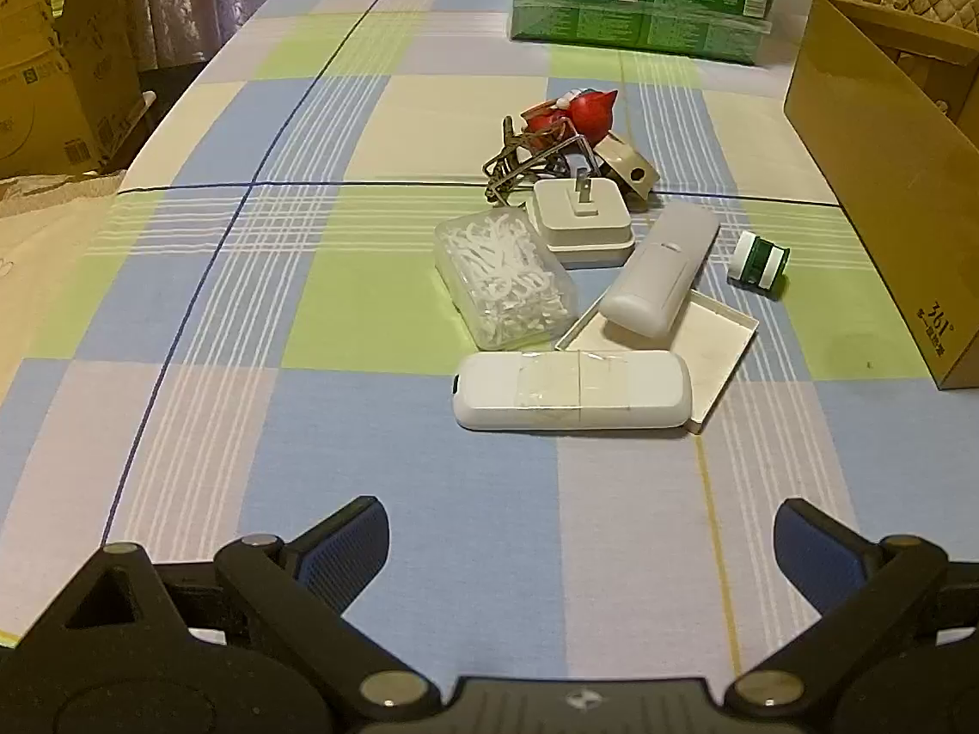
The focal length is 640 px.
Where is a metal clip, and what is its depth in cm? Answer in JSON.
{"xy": [517, 156], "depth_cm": 43.3}
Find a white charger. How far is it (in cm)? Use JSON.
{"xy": [584, 221], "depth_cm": 38.3}
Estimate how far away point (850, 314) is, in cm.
39.4
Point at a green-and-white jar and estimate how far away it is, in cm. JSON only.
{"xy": [760, 264], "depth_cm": 38.2}
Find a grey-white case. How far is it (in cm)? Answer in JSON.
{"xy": [663, 272], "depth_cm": 35.9}
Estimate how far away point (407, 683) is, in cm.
6.0
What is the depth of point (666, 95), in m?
0.561
